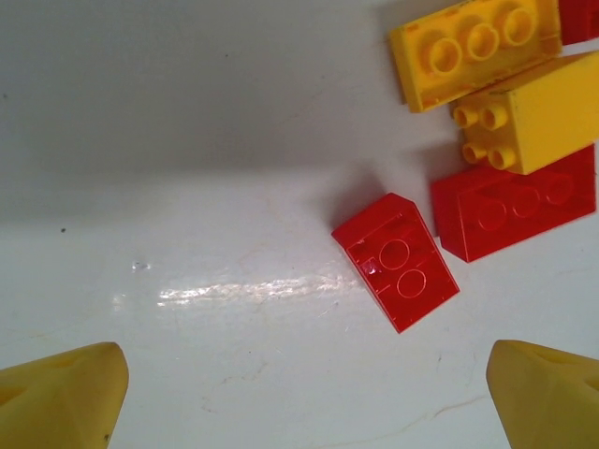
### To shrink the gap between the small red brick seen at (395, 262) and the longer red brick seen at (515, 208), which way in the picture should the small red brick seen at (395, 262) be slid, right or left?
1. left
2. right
2

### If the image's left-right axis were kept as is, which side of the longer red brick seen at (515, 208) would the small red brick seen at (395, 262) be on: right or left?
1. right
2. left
2

